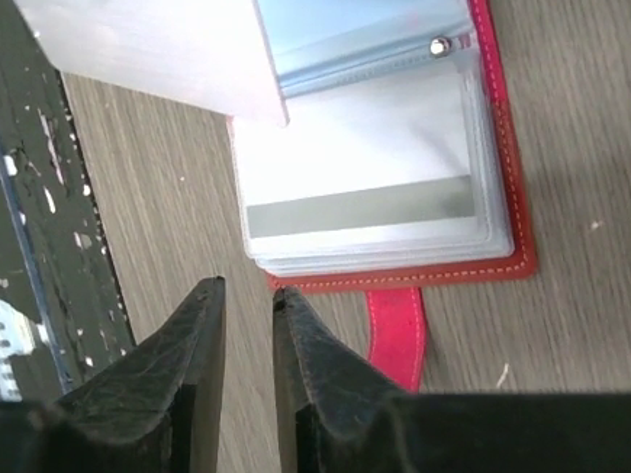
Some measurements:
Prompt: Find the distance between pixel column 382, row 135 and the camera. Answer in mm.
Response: 208 millimetres

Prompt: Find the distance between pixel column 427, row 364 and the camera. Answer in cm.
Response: 23.8 centimetres

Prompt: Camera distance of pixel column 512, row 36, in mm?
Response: 198 millimetres

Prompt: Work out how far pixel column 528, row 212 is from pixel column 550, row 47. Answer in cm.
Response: 5.1 centimetres

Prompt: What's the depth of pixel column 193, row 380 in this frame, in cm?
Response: 8.9 centimetres

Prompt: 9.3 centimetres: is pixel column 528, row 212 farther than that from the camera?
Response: Yep

